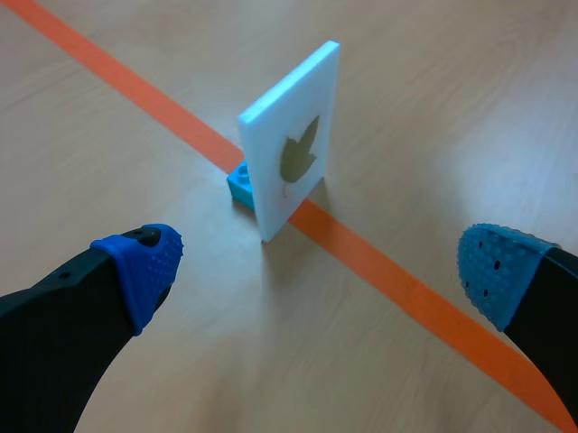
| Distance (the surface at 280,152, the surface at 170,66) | 15.8 cm |
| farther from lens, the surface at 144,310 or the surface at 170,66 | the surface at 170,66 |
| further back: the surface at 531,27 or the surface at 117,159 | the surface at 531,27 |
